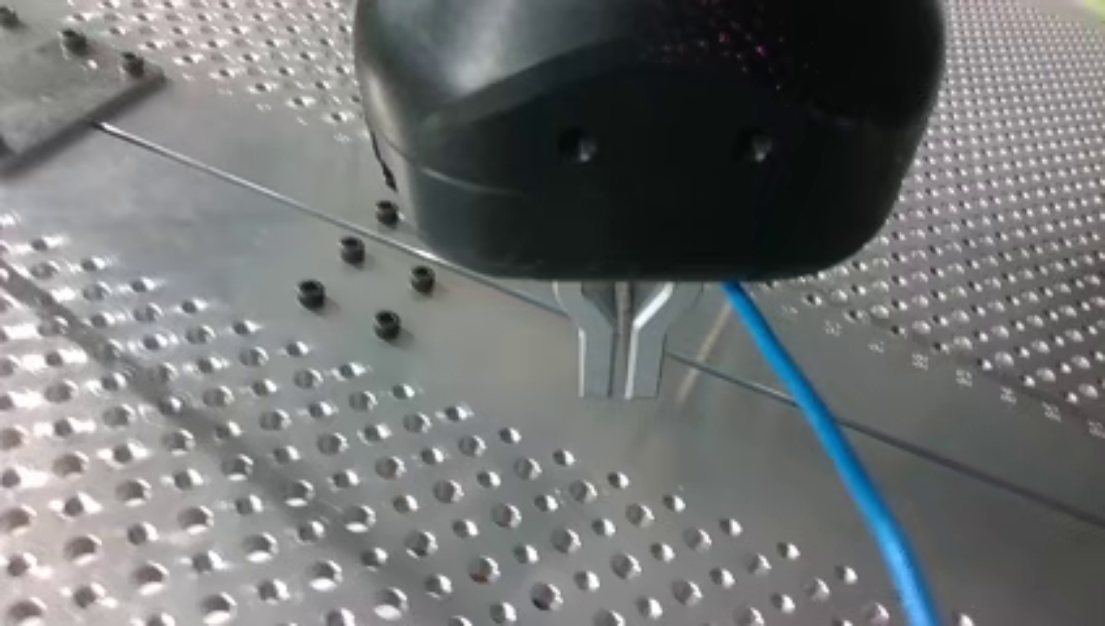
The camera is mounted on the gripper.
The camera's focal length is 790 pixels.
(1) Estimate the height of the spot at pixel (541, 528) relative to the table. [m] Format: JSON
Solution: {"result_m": 0.000}
